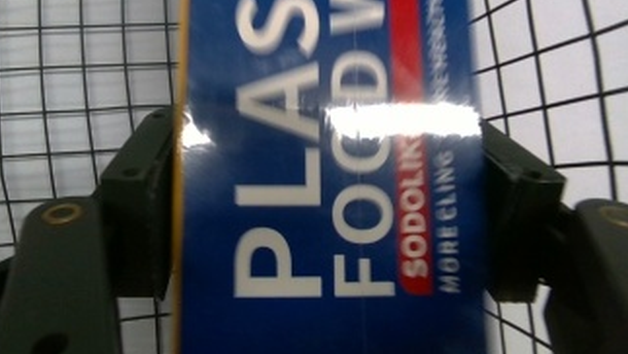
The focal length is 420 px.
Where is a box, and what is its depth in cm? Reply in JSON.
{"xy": [331, 211], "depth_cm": 7.5}
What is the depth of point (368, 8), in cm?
8.2
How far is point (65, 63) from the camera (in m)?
0.145
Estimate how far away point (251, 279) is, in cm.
7.3
